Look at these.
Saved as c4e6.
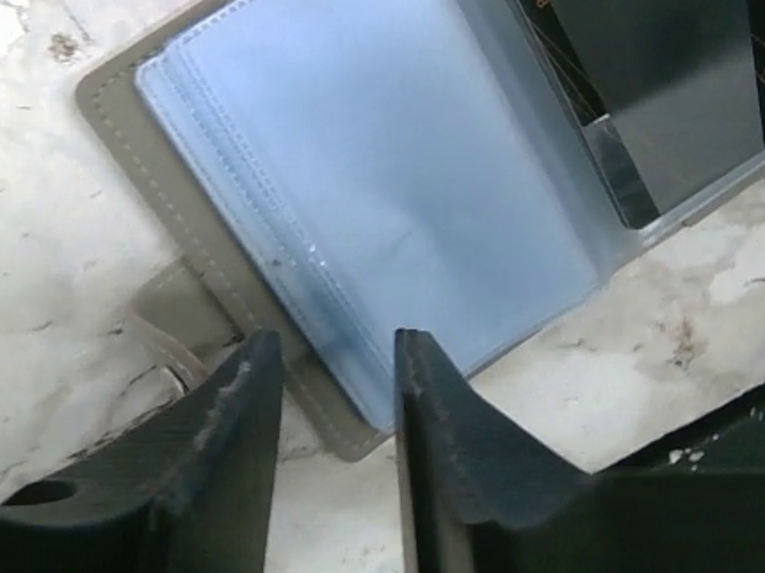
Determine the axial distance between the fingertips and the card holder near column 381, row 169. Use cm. 3.6cm.
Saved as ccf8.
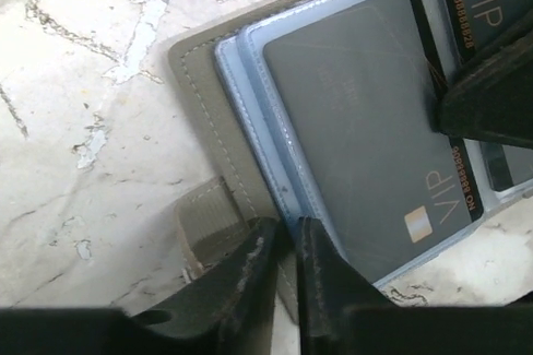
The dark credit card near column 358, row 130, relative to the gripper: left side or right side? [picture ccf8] Right.
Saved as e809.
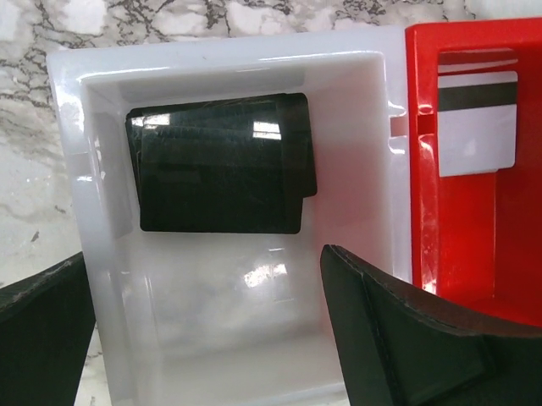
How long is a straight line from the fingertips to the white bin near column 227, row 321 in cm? 8.5cm.
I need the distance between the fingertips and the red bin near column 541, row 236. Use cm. 19.4cm.
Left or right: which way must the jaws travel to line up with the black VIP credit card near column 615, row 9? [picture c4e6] Right.
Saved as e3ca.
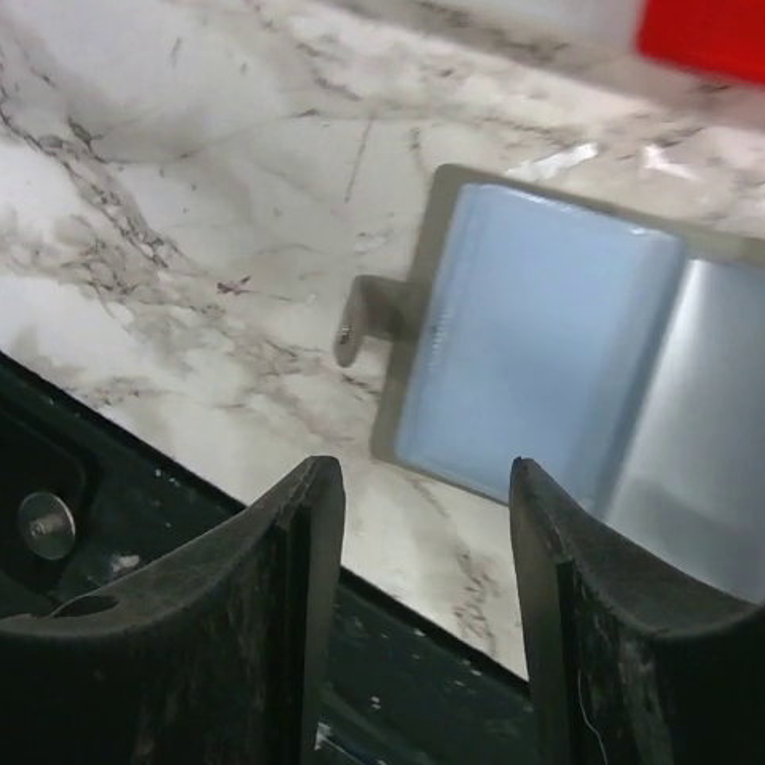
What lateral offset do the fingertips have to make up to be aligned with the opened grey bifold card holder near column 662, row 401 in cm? Right by 7.3cm.
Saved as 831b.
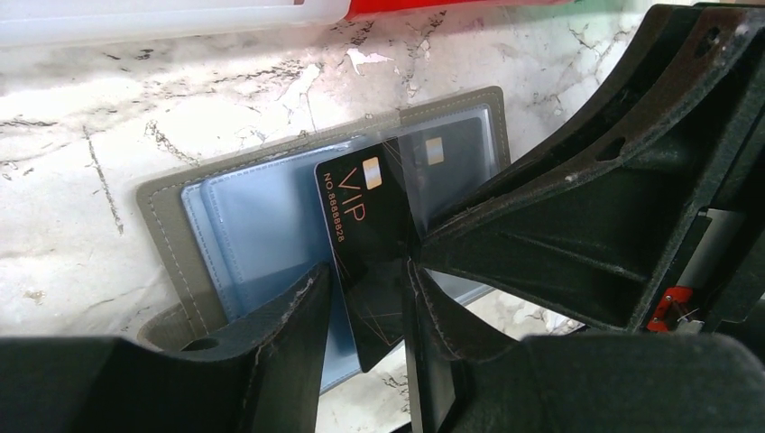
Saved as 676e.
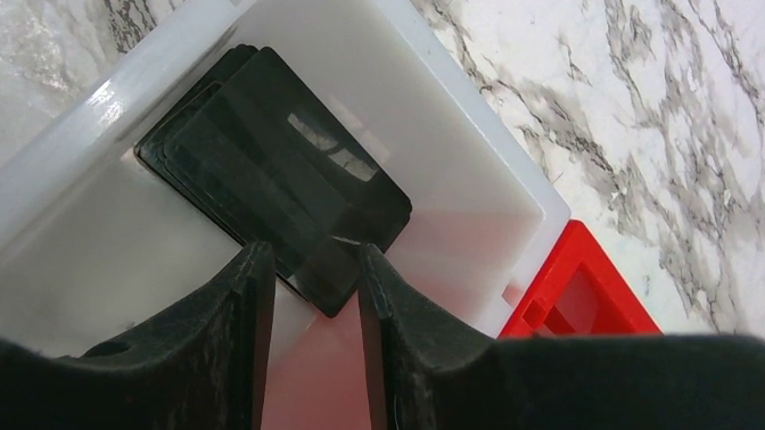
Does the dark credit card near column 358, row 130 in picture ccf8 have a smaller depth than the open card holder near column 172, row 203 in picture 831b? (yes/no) No.
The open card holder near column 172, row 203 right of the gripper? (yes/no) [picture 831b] No.
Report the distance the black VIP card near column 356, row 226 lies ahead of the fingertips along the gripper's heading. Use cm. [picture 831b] 1.4cm.
